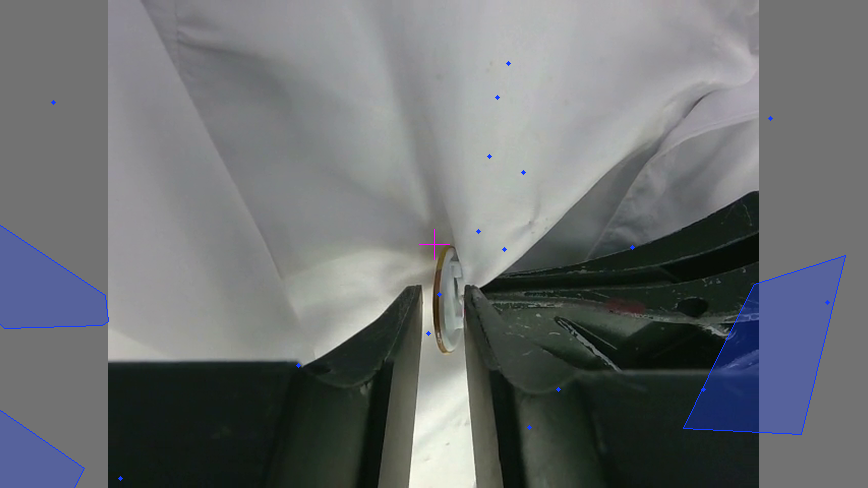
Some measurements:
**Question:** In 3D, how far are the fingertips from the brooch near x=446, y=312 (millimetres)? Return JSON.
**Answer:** {"answer_mm": 10}

